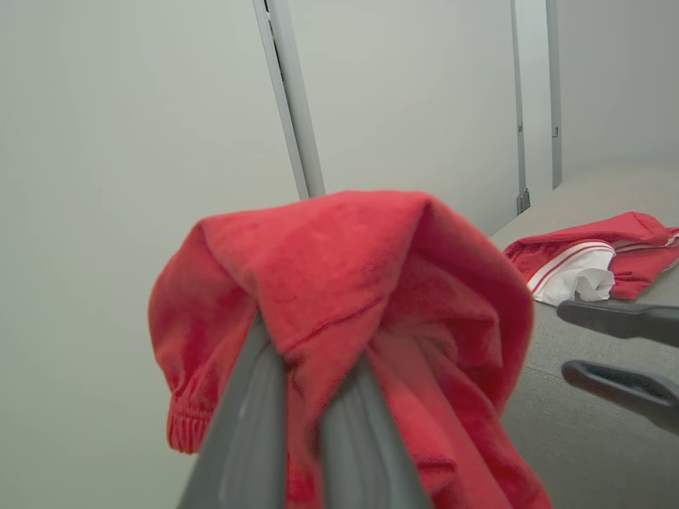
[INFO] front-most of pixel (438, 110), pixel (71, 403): Pixel (71, 403).
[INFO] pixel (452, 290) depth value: 10.6cm.
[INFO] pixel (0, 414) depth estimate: 41.7cm.
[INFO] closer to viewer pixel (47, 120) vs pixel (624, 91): Pixel (47, 120).
